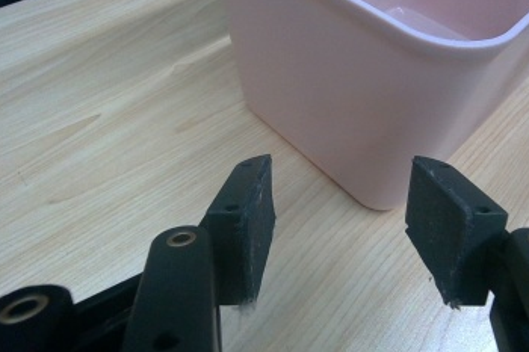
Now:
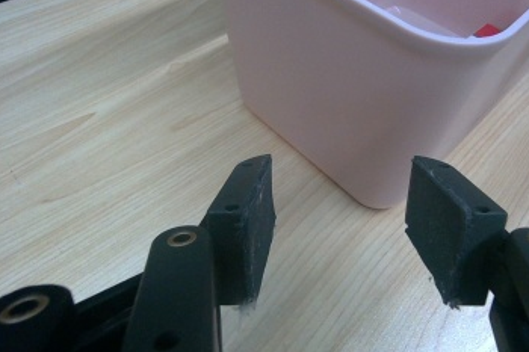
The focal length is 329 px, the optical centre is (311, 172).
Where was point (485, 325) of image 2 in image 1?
[488, 327]
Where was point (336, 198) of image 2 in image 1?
[339, 200]
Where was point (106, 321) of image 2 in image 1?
on the gripper
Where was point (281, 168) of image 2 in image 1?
[285, 170]
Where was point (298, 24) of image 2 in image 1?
[301, 27]
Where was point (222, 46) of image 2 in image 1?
[226, 47]
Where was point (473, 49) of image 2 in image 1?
[472, 51]
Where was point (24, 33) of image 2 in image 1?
[31, 36]
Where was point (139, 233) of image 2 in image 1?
[144, 234]
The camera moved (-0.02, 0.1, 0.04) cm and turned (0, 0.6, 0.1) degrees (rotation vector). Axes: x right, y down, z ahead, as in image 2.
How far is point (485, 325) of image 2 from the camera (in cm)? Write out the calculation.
Match in image 1: (488, 327)
Lens distortion: small
With the camera's turn undone = (488, 327) rotated by (0, -0.6, -0.1) degrees = (484, 326)
Parallax in x = 484 - 485 = -1 px, too small to triangulate
Depth ≈ 17.6 cm
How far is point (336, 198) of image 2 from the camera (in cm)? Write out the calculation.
Match in image 1: (339, 200)
Lens distortion: small
With the camera's turn undone = (339, 200) rotated by (0, -0.6, -0.1) degrees = (336, 200)
Parallax in y = 200 - 198 = 2 px, too small to triangulate
Depth ≈ 21.3 cm
